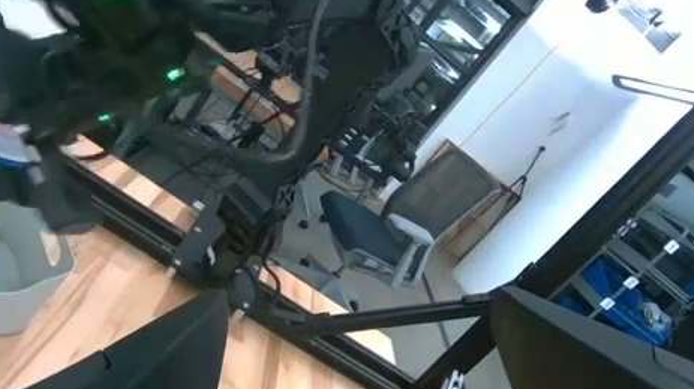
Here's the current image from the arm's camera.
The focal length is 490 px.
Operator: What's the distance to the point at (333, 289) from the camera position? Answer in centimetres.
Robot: 241.2 cm
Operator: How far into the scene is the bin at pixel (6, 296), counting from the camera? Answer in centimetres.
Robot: 37.0 cm
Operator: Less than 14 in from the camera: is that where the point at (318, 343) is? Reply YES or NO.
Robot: NO
